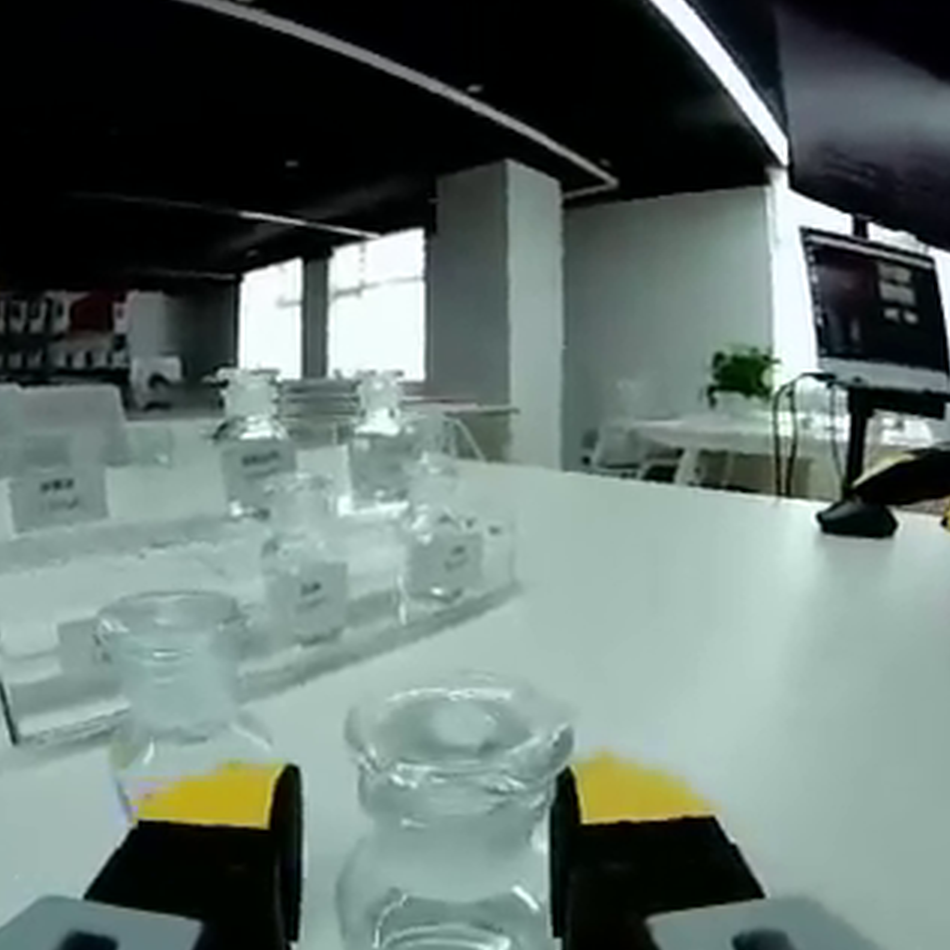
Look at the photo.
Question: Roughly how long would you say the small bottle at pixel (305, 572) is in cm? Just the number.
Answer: 9.2

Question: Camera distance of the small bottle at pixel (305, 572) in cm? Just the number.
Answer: 32.3

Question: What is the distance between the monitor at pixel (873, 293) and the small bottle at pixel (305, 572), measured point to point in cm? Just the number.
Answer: 101.2

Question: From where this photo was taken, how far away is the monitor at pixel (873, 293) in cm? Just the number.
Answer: 83.7

